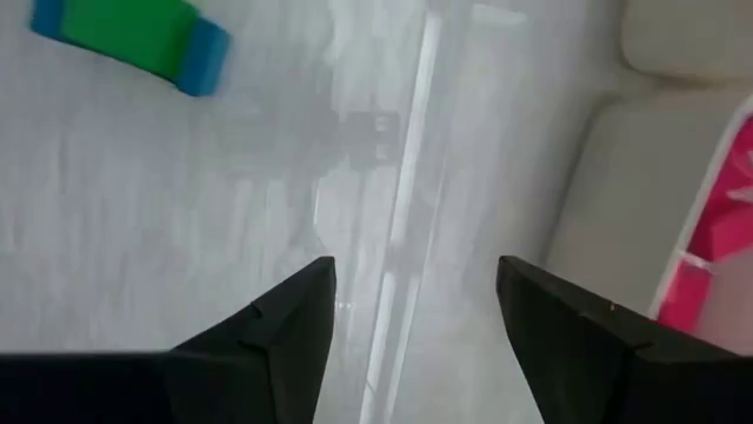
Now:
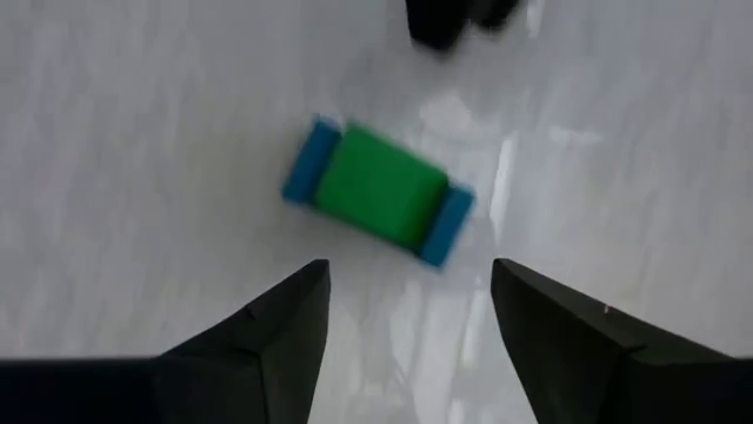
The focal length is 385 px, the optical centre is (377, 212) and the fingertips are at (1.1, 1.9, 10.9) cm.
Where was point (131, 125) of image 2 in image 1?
out of view
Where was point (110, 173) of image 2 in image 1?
out of view
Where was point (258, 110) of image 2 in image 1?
out of view
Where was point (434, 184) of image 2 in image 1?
[185, 21]
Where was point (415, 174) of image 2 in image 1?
[168, 15]
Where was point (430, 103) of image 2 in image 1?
out of view
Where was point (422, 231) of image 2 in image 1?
[177, 63]
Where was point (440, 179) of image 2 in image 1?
[187, 16]
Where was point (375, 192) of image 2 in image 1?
[127, 29]
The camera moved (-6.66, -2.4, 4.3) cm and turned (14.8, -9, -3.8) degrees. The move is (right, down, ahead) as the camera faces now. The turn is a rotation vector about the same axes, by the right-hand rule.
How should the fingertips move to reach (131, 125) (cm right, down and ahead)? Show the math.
In image 1: out of view, so can't triangulate
Depth ≈ 15.1 cm
Right of the camera ≈ -9.8 cm
Down from the camera ≈ -3.4 cm
Offset = (right, down, depth) − fingertips = (-9.8, -3.4, 15.1) − (1.1, 1.9, 10.9) = (-10.9, -5.3, 4.2) cm
Between the fingers? no
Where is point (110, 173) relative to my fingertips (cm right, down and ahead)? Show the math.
In image 1: out of view, so can't triangulate
Depth ≈ 15.2 cm
Right of the camera ≈ -10.7 cm
Down from the camera ≈ -1.5 cm
Offset = (right, down, depth) − fingertips = (-10.7, -1.5, 15.2) − (1.1, 1.9, 10.9) = (-11.8, -3.4, 4.3) cm
Between the fingers? no
